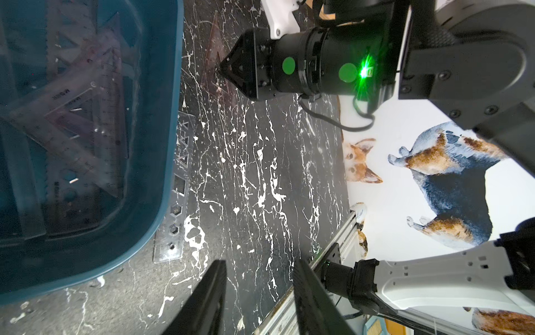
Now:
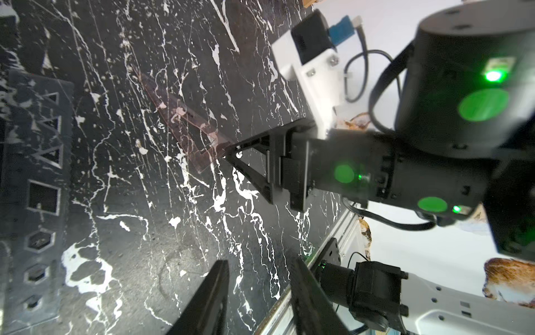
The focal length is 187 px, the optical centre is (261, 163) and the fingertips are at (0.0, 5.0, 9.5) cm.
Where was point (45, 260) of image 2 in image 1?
[177, 222]
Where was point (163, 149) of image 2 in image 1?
[233, 160]
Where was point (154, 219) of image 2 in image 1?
[226, 206]
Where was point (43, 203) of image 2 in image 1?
[178, 188]
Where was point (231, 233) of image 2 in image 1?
[267, 224]
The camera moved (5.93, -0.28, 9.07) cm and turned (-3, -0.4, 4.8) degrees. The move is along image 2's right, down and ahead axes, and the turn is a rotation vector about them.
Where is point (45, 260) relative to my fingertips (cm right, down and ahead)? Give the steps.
Match in image 1: (177, 222)
Lens distortion: small
With the camera's turn undone = (177, 222) rotated by (3, 0.4, -4.8) degrees = (185, 218)
Parallax in x = 185 − 45 = 140 px
Pixels from centre = 185 − 261 = -76 px
Depth = (focal length × move right − pixels from centre × move ahead) ÷ parallax = (187 × 5.93 − (-76) × 9.07) ÷ 140 = (1108.91 − (-689.32)) ÷ 140 = 1798.23 ÷ 140 = 12.8 cm
Right of the camera ≈ -14.8 cm
Down from the camera ≈ 6.3 cm
From the fingertips = (right, down, depth) − fingertips = (-14.8, 6.3, 12.8) − (0.0, 5.0, 9.5) = (-14.8, 1.3, 3.3) cm
Would closing now pinch that exact spot? no
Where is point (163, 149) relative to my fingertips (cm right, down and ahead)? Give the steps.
Match in image 1: (233, 160)
Lens distortion: small
With the camera's turn undone = (233, 160) rotated by (3, 0.4, -4.8) degrees = (234, 153)
Parallax in x = 234 − 163 = 71 px
Pixels from centre = 234 − 261 = -27 px
Depth = (focal length × move right − pixels from centre × move ahead) ÷ parallax = (187 × 5.93 − (-27) × 9.07) ÷ 71 = (1108.91 − (-244.89)) ÷ 71 = 1353.8 ÷ 71 = 19.1 cm
Right of the camera = (x − centre x) × depth ÷ focal length = (163 − 261) × 19.1 ÷ 187 = -10.0 cm
Down from the camera = (y − centre y) × depth ÷ focal length = (149 − 163) × 19.1 ÷ 187 = -1.4 cm
From the fingertips = (right, down, depth) − fingertips = (-10.0, -1.4, 19.1) − (0.0, 5.0, 9.5) = (-10.0, -6.4, 9.6) cm
Would closing now pinch that exact spot? no
